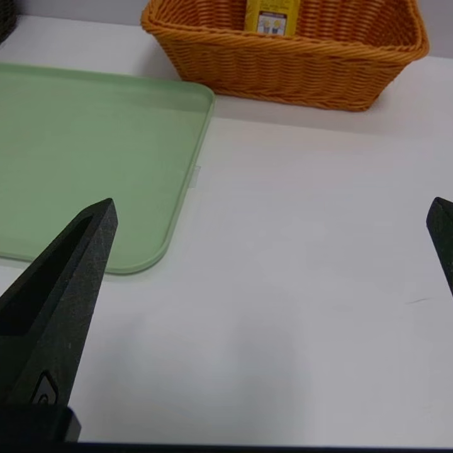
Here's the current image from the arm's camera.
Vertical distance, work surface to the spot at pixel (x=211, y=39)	8 cm
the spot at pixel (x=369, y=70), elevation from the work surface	6 cm
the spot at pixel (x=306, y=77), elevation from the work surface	4 cm
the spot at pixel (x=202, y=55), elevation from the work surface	6 cm
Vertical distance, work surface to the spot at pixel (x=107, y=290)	0 cm
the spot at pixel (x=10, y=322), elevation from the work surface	19 cm
